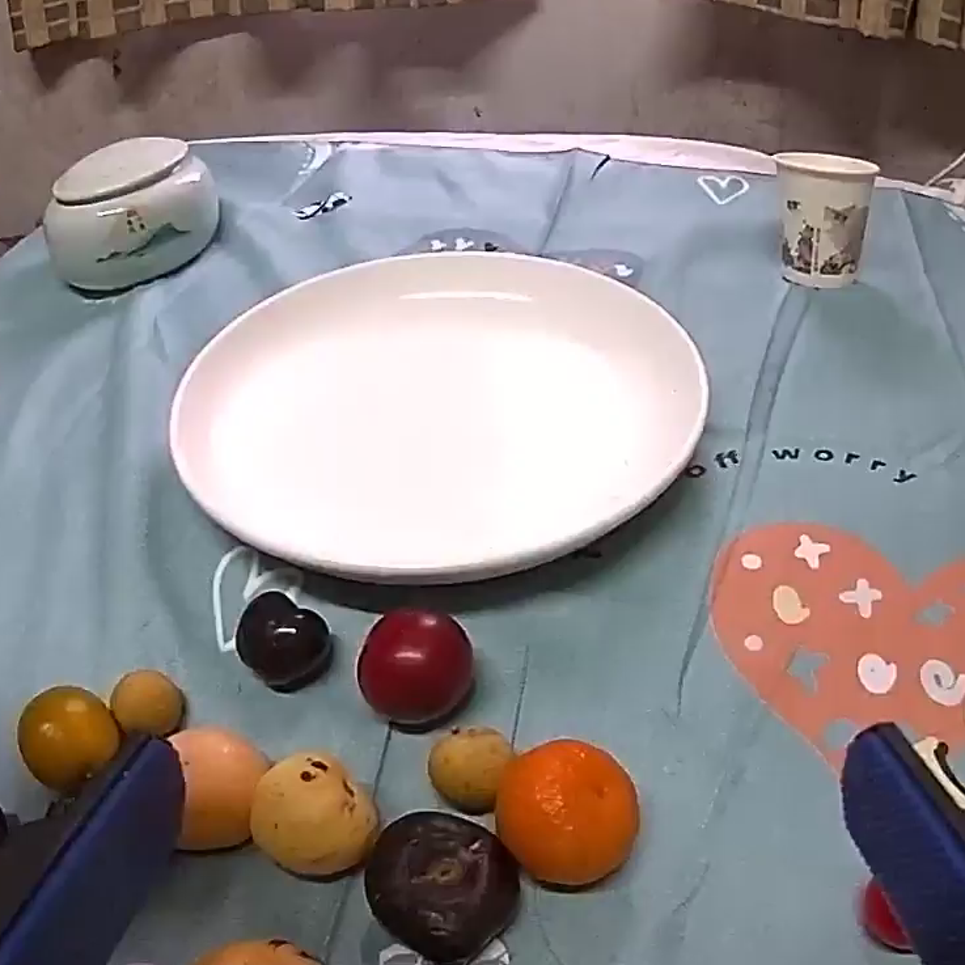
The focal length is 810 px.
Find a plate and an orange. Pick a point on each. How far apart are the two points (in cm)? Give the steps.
Plate: pixel (419, 415), depth ≈ 39.7 cm
Orange: pixel (564, 799), depth ≈ 22.1 cm
Gap in the image plane ≈ 14.3 cm
Depth gap = 39.7 − 22.1 = 17.6 cm
Straight-line distance = √(gap in the image plane² + depth gap²) = √(14.3² + 17.6²) = 22.7 cm
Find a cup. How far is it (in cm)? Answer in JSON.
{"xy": [826, 191], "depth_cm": 45.2}
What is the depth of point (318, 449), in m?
0.377
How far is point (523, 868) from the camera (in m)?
0.227
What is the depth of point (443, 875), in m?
0.218
